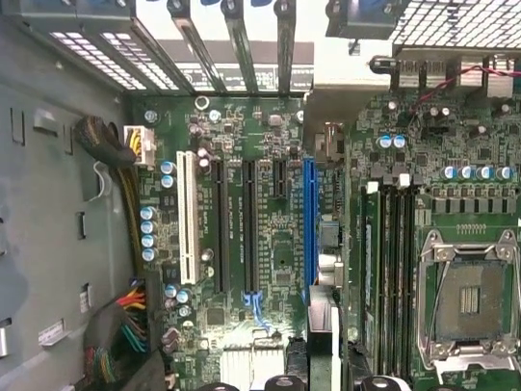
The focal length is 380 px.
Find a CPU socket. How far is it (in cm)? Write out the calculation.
Pixel: (472, 322)
Edge pixels: (471, 243), (471, 364)
Size in the image = 364 − 243 = 121 px
True size ≈ 8.7 cm
Depth = focal length × true size / size in the image = 380 × 8.7 / 121 = 27.3 cm
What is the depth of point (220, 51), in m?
0.180
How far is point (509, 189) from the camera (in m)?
0.270
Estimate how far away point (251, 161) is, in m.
0.250
